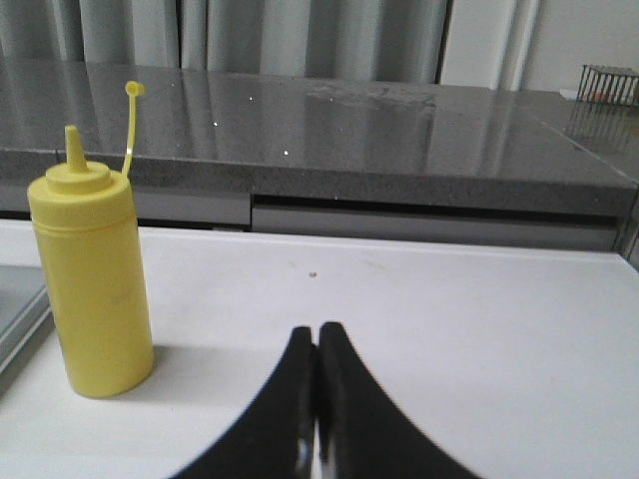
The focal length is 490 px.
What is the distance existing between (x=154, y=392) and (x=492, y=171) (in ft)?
1.470

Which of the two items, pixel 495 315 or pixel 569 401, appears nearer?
pixel 569 401

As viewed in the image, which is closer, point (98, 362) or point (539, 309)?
point (98, 362)

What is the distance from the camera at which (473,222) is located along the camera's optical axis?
61.7 cm

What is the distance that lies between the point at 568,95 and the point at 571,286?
2.266 ft

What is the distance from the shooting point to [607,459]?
1.131 ft

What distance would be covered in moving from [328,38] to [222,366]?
92.3 cm

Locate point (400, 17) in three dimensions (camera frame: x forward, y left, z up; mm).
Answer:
(1101, -187, 468)

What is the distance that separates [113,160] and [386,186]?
32.2 cm

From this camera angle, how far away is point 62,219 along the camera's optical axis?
30.2cm

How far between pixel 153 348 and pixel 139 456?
9.3cm

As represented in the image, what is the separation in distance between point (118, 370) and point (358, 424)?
0.339 meters

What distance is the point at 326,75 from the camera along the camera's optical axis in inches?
46.30

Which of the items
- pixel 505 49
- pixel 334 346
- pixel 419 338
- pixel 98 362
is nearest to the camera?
pixel 334 346

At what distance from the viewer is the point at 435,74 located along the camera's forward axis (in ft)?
3.722

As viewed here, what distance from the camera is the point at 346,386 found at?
0.085 meters

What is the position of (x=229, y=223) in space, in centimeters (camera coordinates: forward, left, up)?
(62.8, 11.2, 0.6)

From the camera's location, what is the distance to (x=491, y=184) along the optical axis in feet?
1.889

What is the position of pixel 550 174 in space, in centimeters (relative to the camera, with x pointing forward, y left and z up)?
(59.9, -28.3, 6.5)

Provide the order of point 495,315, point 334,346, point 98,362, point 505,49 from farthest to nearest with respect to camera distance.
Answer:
point 505,49 > point 495,315 > point 98,362 > point 334,346

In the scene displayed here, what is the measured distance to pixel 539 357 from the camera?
438 mm

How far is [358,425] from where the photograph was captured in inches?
2.88

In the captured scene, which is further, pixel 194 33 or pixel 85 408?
pixel 194 33
